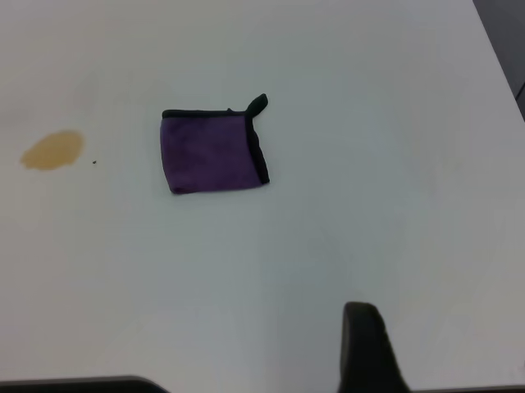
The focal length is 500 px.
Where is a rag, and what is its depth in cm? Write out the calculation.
Position in the image: (212, 155)
Edges: (160, 149), (259, 141)
Size in the image = sqrt((259 - 160)^2 + (149 - 141)^2) = 99 px
Actual size ≈ 11.5 cm
Distance = focal length * actual size / size in the image = 500 * 11.5 / 99 = 58.1 cm
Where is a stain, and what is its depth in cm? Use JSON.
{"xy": [53, 149], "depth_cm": 59.4}
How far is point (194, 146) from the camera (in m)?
0.58
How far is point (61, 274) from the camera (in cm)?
50.9
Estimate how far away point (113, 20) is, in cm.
71.6
